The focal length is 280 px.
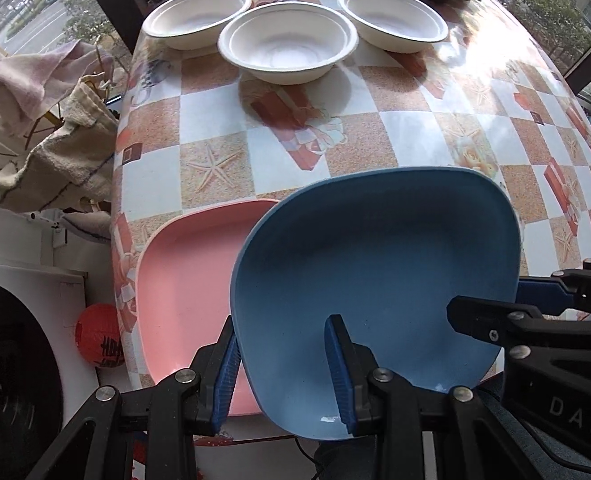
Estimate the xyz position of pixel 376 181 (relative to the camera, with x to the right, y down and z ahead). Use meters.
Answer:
(0.031, -0.023, 0.102)

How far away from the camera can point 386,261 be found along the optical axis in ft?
0.433

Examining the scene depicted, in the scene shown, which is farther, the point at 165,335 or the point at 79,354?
the point at 79,354

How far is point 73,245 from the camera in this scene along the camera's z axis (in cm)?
75.9

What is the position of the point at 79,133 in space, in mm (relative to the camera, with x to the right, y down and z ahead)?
(-319, -165, 296)

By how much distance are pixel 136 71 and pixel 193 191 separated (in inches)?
8.12

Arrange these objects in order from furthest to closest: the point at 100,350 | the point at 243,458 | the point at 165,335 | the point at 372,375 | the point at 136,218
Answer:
the point at 243,458 > the point at 100,350 > the point at 136,218 > the point at 165,335 > the point at 372,375

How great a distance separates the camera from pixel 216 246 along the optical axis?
0.202 metres

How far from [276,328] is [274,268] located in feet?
0.091

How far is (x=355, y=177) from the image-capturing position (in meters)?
0.096

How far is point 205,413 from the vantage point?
0.201ft

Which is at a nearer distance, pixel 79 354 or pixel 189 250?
pixel 189 250

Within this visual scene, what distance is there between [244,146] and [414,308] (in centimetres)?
18.5

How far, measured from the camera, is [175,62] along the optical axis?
252mm

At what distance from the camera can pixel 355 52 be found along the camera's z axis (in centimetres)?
25.3

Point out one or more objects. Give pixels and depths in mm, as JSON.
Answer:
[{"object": "counter", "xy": [381, 132], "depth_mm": 229}, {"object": "pink rounded-square plastic plate", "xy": [183, 289], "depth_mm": 195}, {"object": "blue rounded-square plastic plate", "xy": [373, 280], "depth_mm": 133}]

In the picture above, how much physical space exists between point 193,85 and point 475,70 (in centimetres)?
34.8

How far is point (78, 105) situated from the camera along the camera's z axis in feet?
0.891
